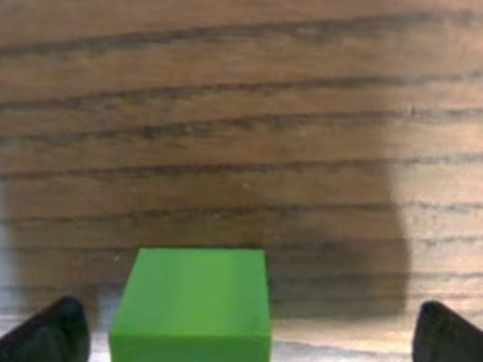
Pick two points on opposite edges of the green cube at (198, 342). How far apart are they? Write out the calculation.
True span ≈ 2.6 cm
Edge pixels: (109, 342), (271, 342)
Apparent span = 271 - 109 = 162 px
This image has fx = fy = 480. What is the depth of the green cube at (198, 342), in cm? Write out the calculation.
Distance from the camera = focal length * true span / apparent span = 480 * 2.6 / 162 = 7.7 cm
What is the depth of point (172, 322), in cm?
7.7
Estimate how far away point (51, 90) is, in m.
0.090
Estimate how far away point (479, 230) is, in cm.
10.2
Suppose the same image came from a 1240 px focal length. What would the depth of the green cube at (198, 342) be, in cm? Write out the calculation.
Distance from the camera = focal length * true span / apparent span = 1240 * 2.6 / 162 = 19.9 cm
